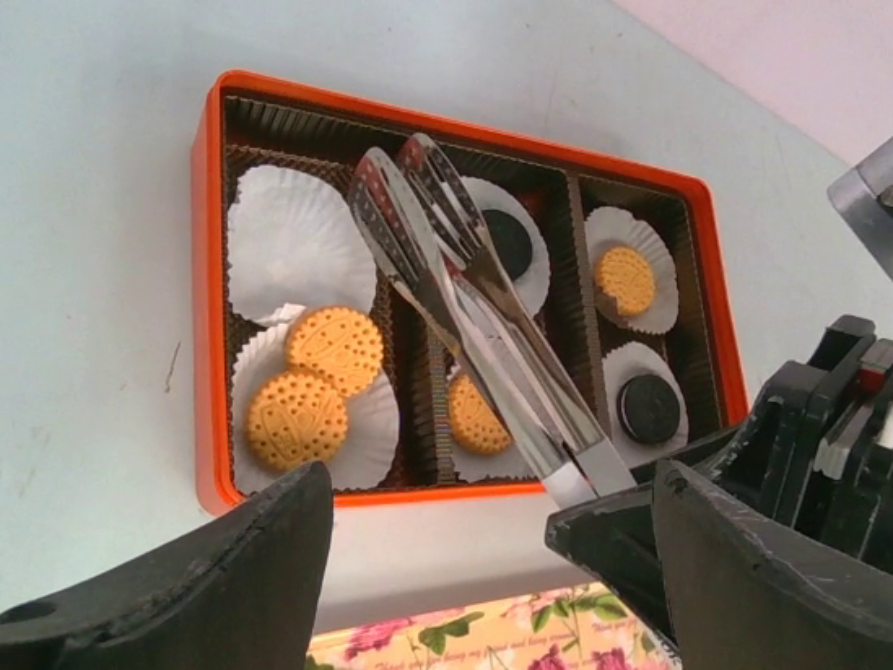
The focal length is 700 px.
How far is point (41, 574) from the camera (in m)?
0.289
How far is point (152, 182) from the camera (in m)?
0.348
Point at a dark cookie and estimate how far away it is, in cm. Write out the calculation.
Position in the image: (649, 407)
Opposite edges: (649, 374), (649, 444)
Apparent size = 444 − 374 = 70 px
Physical size ≈ 4.7 cm
Depth = focal length × physical size ÷ apparent size = 700 × 4.7 ÷ 70 = 47.0 cm
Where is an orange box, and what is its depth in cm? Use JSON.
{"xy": [277, 96], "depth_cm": 34.6}
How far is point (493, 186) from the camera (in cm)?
43.1
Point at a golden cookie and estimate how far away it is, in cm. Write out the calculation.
Position in the image: (334, 345)
Opposite edges: (296, 322), (379, 370)
Apparent size = √((379 − 296)² + (370 − 322)²) = 96 px
Physical size ≈ 4.9 cm
Depth = focal length × physical size ÷ apparent size = 700 × 4.9 ÷ 96 = 35.7 cm
